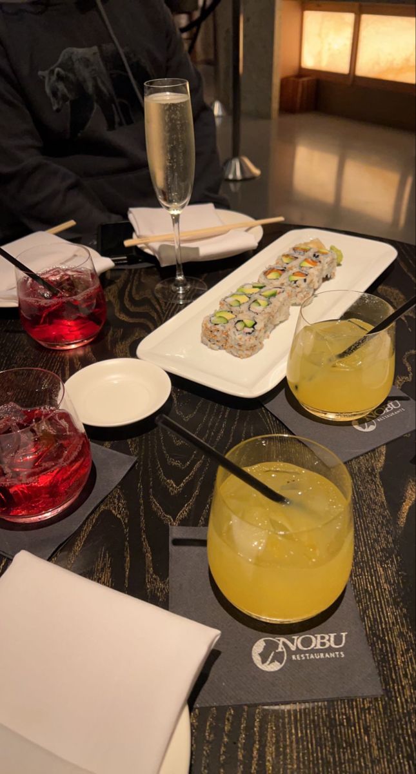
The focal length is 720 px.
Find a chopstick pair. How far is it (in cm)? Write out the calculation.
Location: (200, 232)
Endpoints: (123, 243), (284, 218)
Size in the image = sqrt((284 - 123)^2 + (243 - 218)^2) = 163 px
Actual size: about 19.6 cm
Depth = focal length * actual size / size in the image = 720 * 19.6 / 163 = 86.6 cm
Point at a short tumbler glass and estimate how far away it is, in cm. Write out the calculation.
Location: (281, 534)
Endpoints: (275, 622), (287, 435)
Size in the image = sqrt((287 - 275)^2 + (622 - 435)^2) = 187 px
Actual size: about 11.4 cm
Depth = focal length * actual size / size in the image = 720 * 11.4 / 187 = 43.9 cm
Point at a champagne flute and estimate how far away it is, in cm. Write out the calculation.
Location: (172, 168)
Endpoints: (166, 78), (182, 302)
Size in the image = sqrt((182 - 166)^2 + (302 - 78)^2) = 225 px
Actual size: about 23.3 cm
Depth = focal length * actual size / size in the image = 720 * 23.3 / 225 = 74.6 cm
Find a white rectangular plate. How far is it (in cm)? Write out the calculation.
Location: (275, 349)
Endpoints: (166, 370), (382, 242)
Size in the image = sqrt((382 - 166)^2 + (370 - 242)^2) = 251 px
Actual size: about 24.4 cm
Depth = focal length * actual size / size in the image = 720 * 24.4 / 251 = 70.0 cm
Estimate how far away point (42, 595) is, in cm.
44.1
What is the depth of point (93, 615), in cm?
42.9
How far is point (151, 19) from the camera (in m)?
1.11
